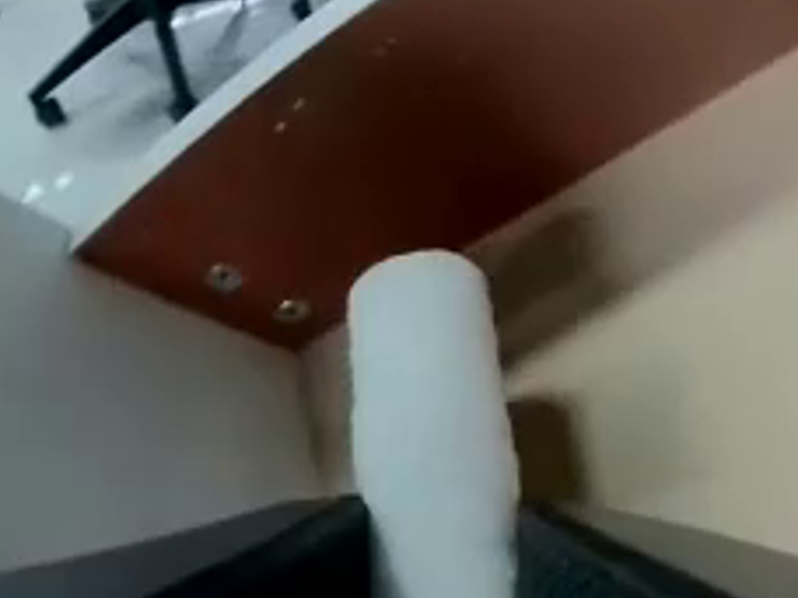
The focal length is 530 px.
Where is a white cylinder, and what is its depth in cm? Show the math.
Pixel: (432, 435)
Edge pixels: (354, 471), (511, 456)
Apparent size = √((511 - 354)² + (471 - 456)²) = 158 px
Physical size ≈ 3.3 cm
Depth = focal length · physical size / apparent size = 530 · 3.3 / 158 = 11.1 cm
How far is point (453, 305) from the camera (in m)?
0.12
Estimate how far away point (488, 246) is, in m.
0.18
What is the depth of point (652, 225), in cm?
15.9
